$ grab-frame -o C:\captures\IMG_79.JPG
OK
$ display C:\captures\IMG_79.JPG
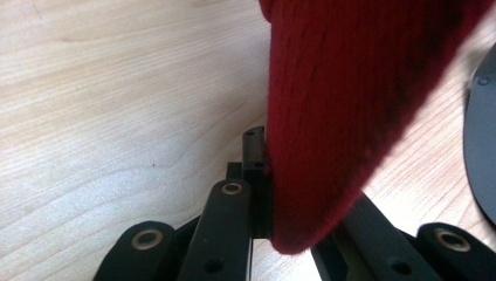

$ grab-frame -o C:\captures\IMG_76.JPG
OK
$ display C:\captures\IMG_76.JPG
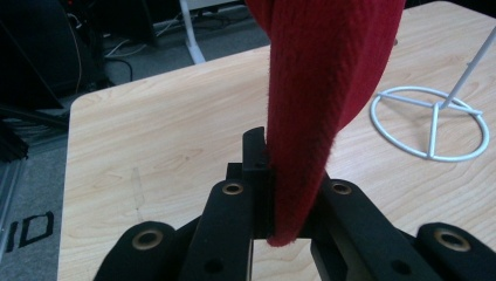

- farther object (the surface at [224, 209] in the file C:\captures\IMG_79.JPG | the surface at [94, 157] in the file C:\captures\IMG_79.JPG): the surface at [94, 157] in the file C:\captures\IMG_79.JPG
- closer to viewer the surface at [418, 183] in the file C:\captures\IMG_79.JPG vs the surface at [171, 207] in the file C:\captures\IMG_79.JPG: the surface at [171, 207] in the file C:\captures\IMG_79.JPG
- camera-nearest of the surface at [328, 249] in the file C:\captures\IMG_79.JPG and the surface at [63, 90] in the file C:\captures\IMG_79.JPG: the surface at [328, 249] in the file C:\captures\IMG_79.JPG
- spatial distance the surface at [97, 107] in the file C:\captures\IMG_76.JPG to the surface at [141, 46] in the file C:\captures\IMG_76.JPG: 1558 millimetres
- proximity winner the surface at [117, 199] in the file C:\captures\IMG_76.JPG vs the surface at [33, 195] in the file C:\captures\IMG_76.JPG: the surface at [117, 199] in the file C:\captures\IMG_76.JPG
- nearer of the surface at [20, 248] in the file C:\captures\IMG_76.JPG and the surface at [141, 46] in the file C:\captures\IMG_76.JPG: the surface at [20, 248] in the file C:\captures\IMG_76.JPG
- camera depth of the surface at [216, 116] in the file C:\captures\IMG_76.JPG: 358 millimetres
